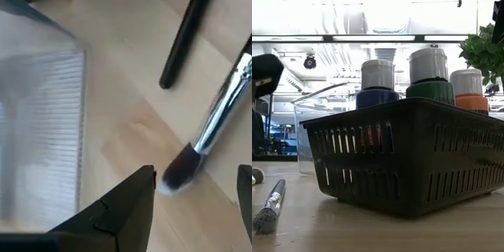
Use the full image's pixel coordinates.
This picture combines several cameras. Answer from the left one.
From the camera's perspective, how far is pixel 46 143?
0.662 feet

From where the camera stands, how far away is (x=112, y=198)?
0.253 ft

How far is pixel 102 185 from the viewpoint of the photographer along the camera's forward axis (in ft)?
0.546

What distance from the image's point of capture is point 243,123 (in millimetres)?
116

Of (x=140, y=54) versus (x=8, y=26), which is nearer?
(x=140, y=54)

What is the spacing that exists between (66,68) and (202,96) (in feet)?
0.341

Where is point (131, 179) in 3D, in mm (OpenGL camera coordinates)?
(2, -18, -92)

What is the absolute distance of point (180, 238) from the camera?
13.2 cm

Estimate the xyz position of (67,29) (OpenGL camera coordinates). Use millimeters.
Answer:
(-39, 67, -198)

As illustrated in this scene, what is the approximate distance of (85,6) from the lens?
0.612 feet

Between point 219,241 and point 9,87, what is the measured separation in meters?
0.197

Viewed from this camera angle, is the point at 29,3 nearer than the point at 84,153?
No

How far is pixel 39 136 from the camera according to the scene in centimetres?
20.8

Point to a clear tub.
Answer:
[11,125]

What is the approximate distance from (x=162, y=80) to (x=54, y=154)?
98 mm

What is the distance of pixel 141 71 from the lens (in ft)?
0.505

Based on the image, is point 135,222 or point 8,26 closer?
point 135,222

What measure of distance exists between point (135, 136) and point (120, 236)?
0.094 meters
